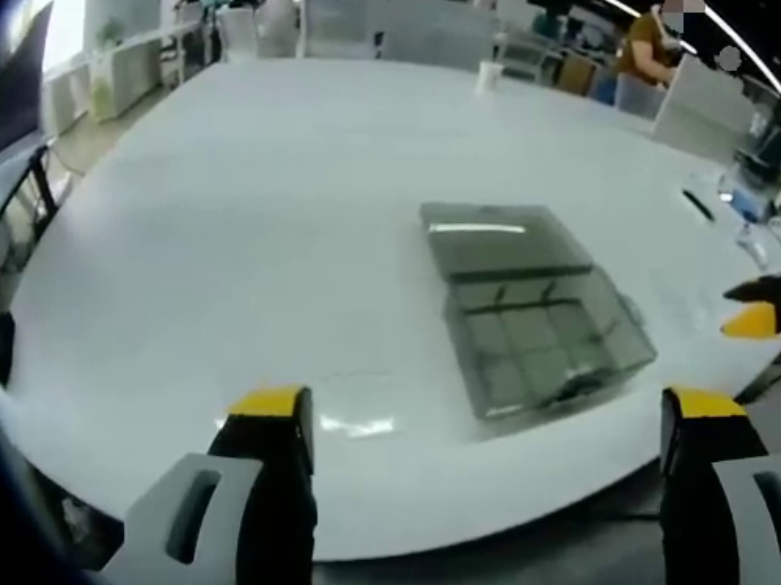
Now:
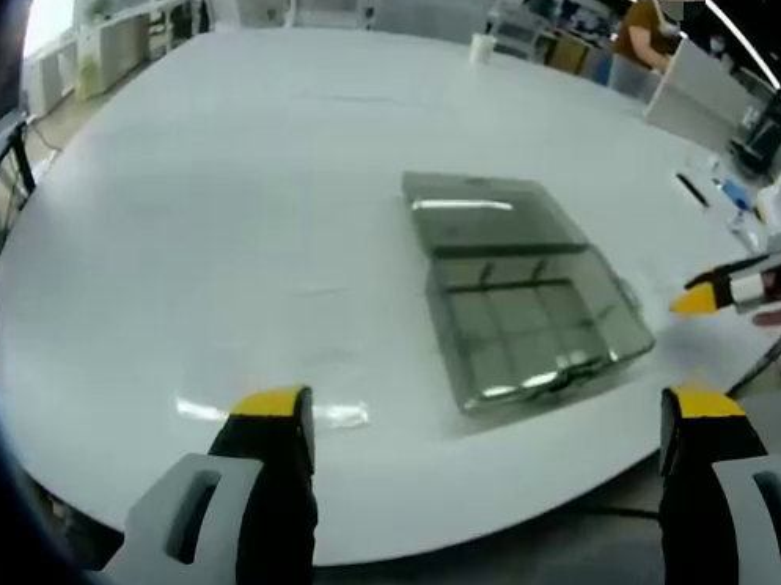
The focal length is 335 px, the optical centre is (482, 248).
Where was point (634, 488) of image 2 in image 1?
[641, 496]
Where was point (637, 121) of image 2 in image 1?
[643, 140]
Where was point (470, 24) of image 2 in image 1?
[478, 50]
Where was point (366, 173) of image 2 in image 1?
[386, 204]
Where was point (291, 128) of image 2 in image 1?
[312, 160]
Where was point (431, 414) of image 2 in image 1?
[451, 421]
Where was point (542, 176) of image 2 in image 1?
[551, 201]
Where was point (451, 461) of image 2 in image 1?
[470, 463]
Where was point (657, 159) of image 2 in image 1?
[662, 177]
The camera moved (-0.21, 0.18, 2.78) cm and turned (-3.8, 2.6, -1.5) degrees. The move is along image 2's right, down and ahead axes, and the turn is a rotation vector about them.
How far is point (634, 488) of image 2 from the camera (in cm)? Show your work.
In image 1: (641, 496)
Lens distortion: too large to triangulate
Estimated depth ≈ 20.0 cm
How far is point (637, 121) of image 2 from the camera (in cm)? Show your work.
In image 1: (643, 140)
Lens distortion: too large to triangulate
Estimated depth ≈ 99.7 cm
